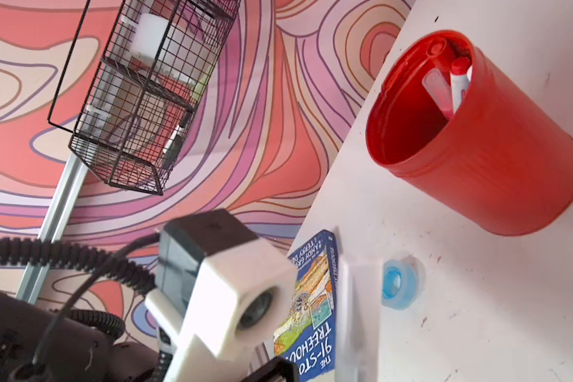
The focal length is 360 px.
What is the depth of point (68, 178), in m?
0.54
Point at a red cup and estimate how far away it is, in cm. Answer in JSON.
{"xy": [504, 176], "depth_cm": 26.4}
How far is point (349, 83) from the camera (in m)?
0.68
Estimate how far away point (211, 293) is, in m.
0.12
